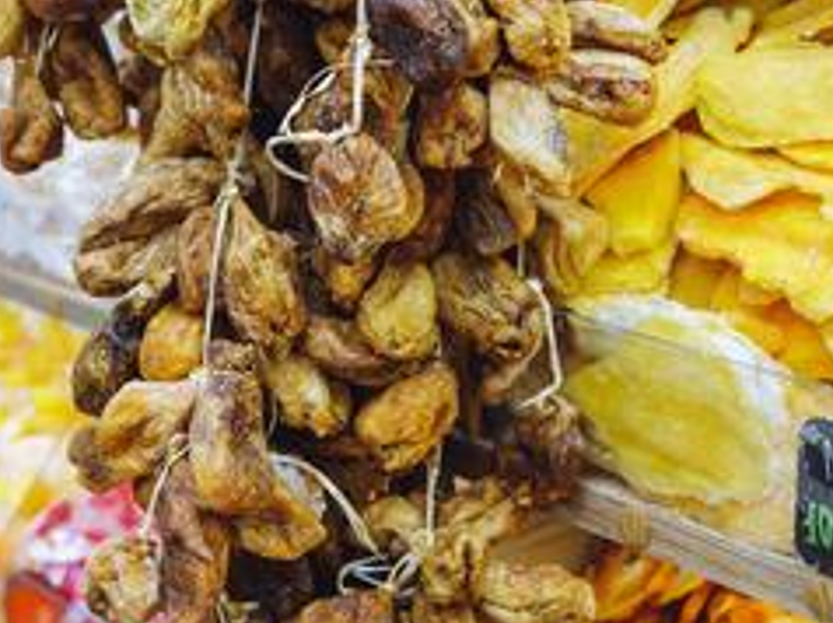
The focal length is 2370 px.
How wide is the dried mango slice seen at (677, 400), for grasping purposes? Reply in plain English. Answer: roughly 0.066 m
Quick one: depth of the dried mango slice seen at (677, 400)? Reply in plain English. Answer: Close to 0.873 m.
